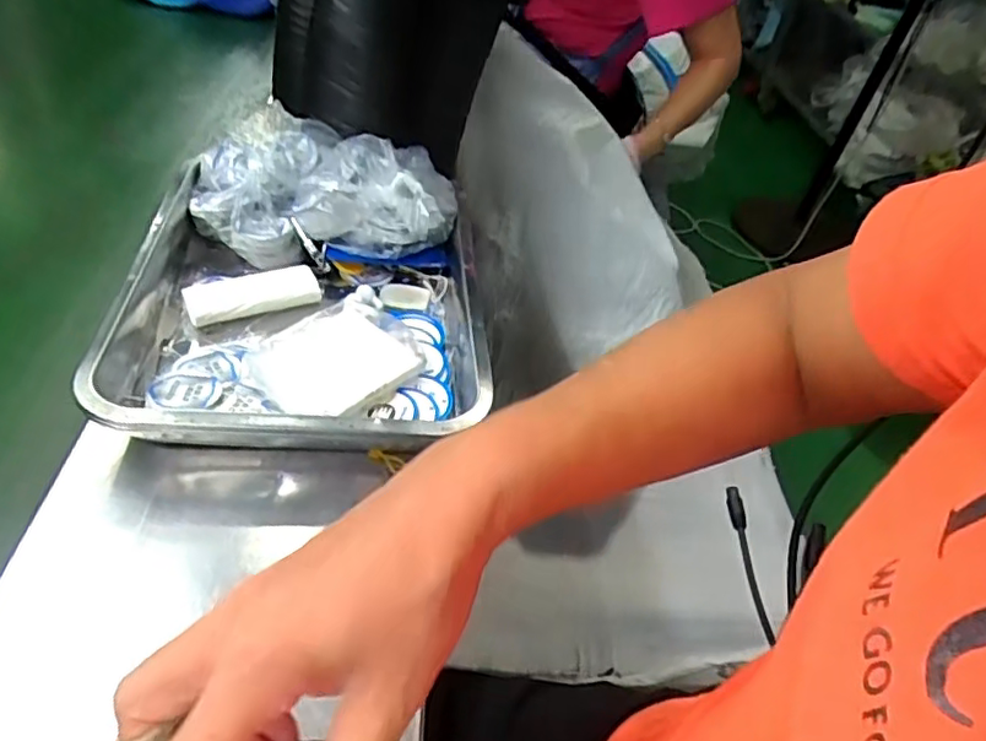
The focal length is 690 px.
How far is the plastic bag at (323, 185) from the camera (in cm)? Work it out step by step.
Edge pixels: (195, 161), (447, 240)
True size ≈ 23.7 cm
Apparent size = √((447 - 195)² + (240 - 161)²) = 264 px
Distance = focal length × true size / apparent size = 690 × 23.7 / 264 = 61.9 cm
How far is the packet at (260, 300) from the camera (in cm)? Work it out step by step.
Edge pixels: (184, 308), (318, 280)
True size ≈ 11.1 cm
Apparent size = √((318 - 184)² + (308 - 280)²) = 137 px
Distance = focal length × true size / apparent size = 690 × 11.1 / 137 = 55.9 cm
